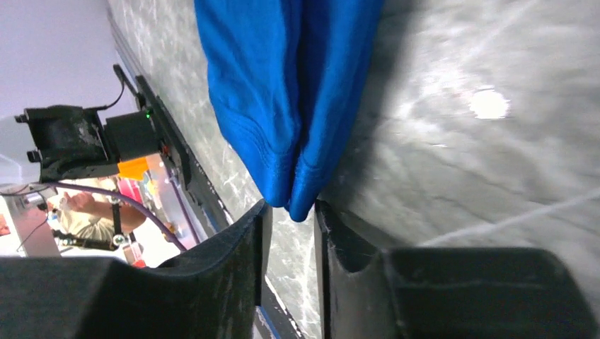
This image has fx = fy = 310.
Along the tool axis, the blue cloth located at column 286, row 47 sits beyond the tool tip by 0.9 centimetres.
